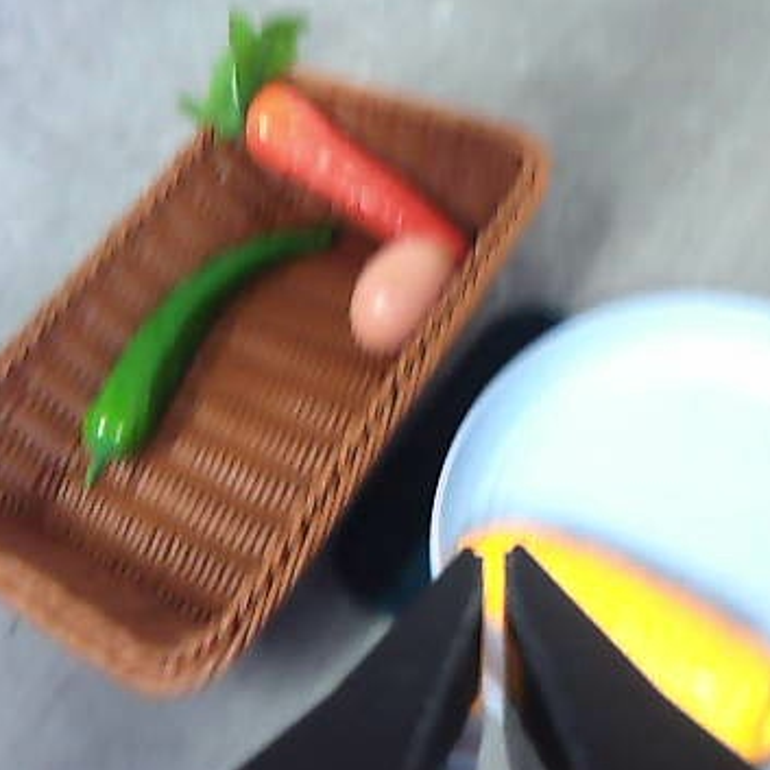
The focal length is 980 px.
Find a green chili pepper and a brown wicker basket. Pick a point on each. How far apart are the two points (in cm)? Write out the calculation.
Green chili pepper: pixel (129, 406), depth ≈ 46.2 cm
Brown wicker basket: pixel (158, 570), depth ≈ 44.3 cm
Gap across the image ≈ 7.5 cm
Depth gap = 46.2 − 44.3 = 1.9 cm
Distance = √(gap across the image² + depth gap²) = √(7.5² + 1.9²) = 7.7 cm
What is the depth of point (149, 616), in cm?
40.2
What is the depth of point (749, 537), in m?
0.403
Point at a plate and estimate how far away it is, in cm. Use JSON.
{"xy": [712, 435], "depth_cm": 42.9}
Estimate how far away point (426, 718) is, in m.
0.080
